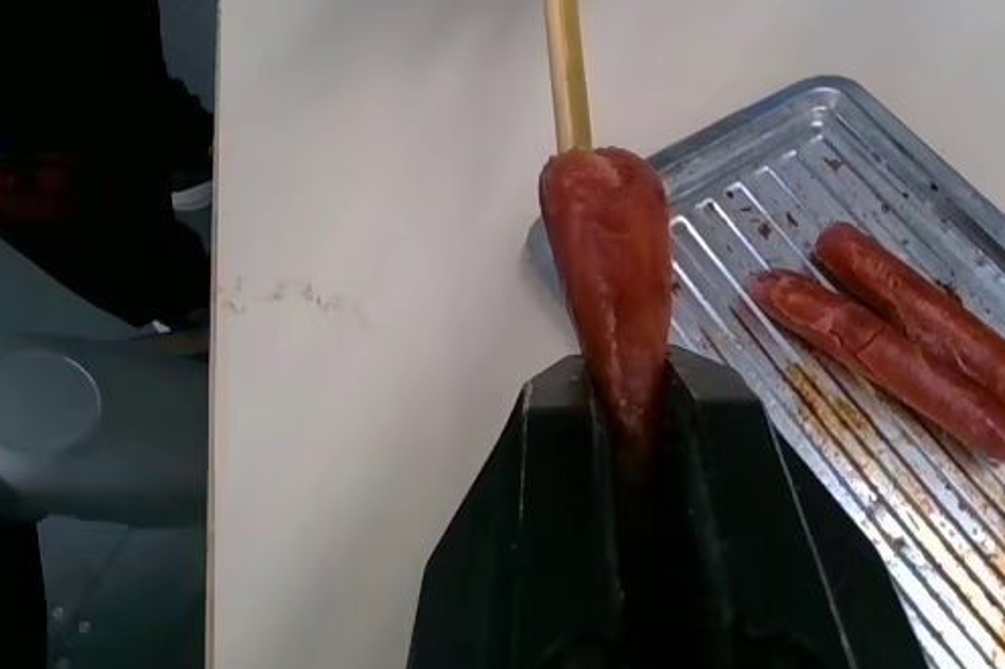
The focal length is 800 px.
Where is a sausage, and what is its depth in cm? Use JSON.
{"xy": [910, 303], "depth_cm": 23.9}
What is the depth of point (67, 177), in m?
0.798
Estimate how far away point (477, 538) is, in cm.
6.9
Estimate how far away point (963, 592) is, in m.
0.217
